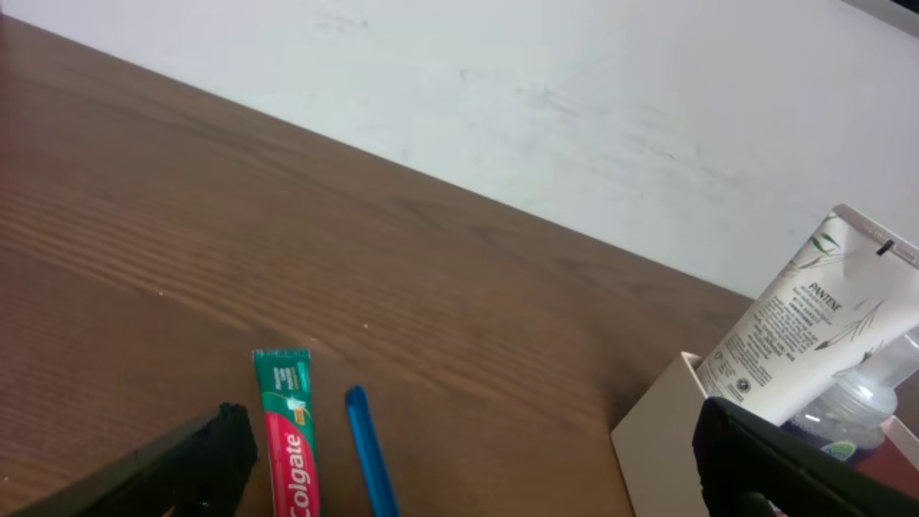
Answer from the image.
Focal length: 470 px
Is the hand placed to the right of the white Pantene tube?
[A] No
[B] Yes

A

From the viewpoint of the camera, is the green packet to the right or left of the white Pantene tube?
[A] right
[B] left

B

